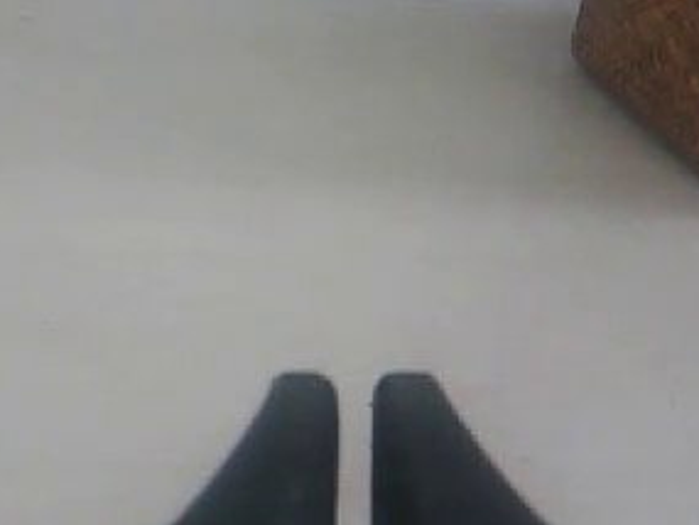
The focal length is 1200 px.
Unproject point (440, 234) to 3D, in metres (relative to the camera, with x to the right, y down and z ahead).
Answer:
(0.036, -0.011, 0.481)

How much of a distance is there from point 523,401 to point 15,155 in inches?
9.25

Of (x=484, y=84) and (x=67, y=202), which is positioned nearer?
(x=67, y=202)

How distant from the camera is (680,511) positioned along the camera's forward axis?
374 mm

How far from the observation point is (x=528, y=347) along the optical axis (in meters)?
0.43

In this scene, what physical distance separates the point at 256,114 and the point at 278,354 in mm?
165

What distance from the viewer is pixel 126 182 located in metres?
0.49

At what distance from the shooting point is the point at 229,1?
640mm

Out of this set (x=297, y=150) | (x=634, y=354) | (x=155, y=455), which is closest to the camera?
(x=155, y=455)

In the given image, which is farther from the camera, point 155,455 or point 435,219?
point 435,219

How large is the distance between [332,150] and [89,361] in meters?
0.17

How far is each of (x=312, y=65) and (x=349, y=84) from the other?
25 millimetres

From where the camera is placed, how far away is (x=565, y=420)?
402mm

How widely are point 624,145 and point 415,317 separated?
0.562 ft

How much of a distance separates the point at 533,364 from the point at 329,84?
0.21 metres

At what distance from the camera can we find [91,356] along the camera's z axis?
1.334ft

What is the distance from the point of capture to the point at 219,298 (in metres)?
0.44

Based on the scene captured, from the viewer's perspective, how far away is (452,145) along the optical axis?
53.8 centimetres

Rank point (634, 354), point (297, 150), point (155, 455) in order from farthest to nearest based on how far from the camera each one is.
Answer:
point (297, 150), point (634, 354), point (155, 455)

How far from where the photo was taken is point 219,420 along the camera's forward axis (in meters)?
0.39

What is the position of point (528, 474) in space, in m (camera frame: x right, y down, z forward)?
(0.056, 0.066, 0.380)

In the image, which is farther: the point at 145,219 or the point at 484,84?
the point at 484,84

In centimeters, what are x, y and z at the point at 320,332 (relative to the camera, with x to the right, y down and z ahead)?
(-1.0, 2.4, 42.6)
